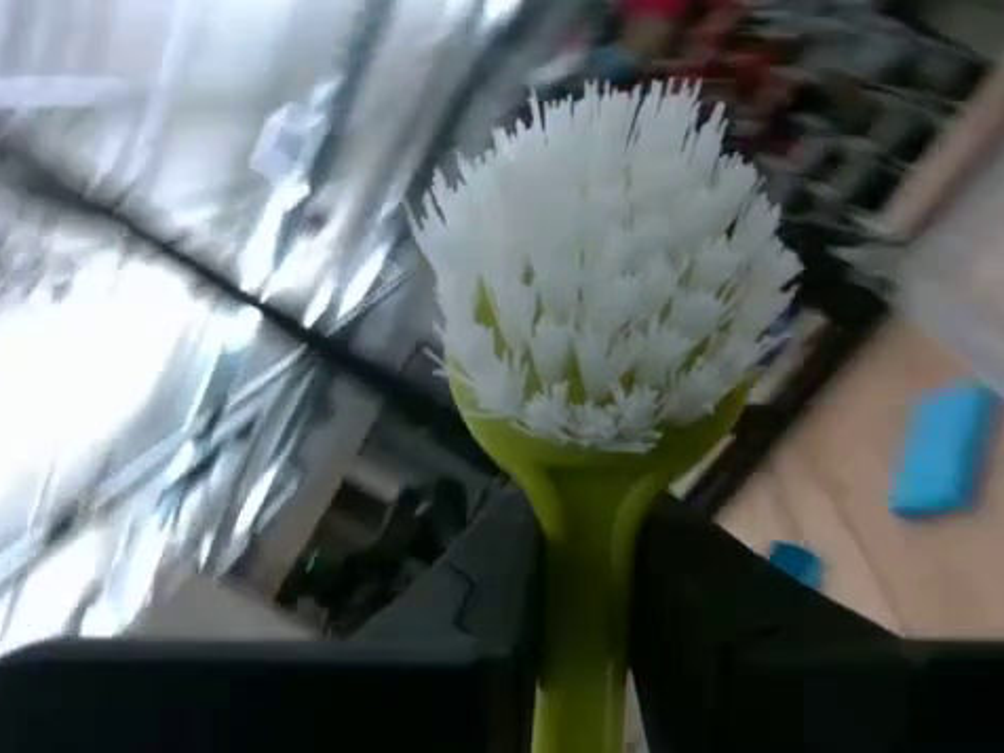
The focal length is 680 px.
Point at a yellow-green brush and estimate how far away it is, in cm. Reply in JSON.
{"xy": [614, 266], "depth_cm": 8.4}
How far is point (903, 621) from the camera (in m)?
0.451
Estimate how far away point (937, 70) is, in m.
1.952
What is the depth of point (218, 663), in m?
0.034
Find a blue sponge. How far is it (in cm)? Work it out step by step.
Location: (952, 425)
Endpoints: (906, 441), (983, 462)
Size in pixels = √((983 − 906)² + (462 − 441)²) = 80 px
Physical size ≈ 5.6 cm
Depth = focal length × physical size ÷ size in pixels = 680 × 5.6 ÷ 80 = 47.6 cm
